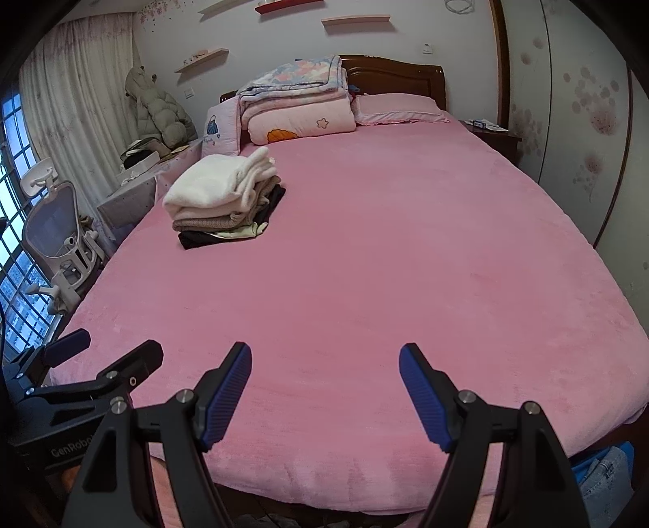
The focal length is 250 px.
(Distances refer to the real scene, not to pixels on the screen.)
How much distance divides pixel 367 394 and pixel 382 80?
1991mm

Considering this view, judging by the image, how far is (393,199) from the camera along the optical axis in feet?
2.17

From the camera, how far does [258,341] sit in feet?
1.28

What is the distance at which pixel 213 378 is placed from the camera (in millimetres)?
92

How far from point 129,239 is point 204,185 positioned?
0.59 metres

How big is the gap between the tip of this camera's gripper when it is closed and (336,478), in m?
0.22

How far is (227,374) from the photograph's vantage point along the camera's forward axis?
0.10 metres

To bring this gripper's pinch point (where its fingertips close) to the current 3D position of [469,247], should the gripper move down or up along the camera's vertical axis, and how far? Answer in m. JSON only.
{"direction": "up", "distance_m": 0.106}

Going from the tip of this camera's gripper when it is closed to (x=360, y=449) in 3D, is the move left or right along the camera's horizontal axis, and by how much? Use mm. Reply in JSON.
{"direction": "right", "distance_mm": 41}

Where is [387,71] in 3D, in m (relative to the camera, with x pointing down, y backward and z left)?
(-1.545, -1.326, -0.466)

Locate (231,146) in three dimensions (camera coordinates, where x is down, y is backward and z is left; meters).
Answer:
(-0.797, -1.264, 0.566)

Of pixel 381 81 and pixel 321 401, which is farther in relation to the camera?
pixel 381 81

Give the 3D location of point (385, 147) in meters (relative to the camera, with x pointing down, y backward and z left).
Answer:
(-0.605, -1.003, -0.274)

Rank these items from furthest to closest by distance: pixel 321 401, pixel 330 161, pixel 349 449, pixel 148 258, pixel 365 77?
pixel 365 77 → pixel 330 161 → pixel 148 258 → pixel 321 401 → pixel 349 449

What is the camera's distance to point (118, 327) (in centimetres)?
47.0

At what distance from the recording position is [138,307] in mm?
512

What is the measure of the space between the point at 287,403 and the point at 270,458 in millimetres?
83

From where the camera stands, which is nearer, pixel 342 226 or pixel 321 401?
pixel 321 401

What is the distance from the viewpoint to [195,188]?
1.932 feet

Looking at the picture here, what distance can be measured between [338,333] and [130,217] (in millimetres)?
1599

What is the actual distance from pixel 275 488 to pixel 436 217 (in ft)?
2.11

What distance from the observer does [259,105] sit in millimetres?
1162

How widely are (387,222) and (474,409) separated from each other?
0.55 metres

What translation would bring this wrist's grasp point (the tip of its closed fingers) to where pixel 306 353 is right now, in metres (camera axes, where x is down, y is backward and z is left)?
(0.075, -0.233, 0.030)

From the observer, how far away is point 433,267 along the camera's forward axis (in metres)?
0.45

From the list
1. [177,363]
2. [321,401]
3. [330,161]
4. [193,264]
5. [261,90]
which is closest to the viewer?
[321,401]

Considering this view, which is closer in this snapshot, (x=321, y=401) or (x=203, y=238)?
(x=321, y=401)
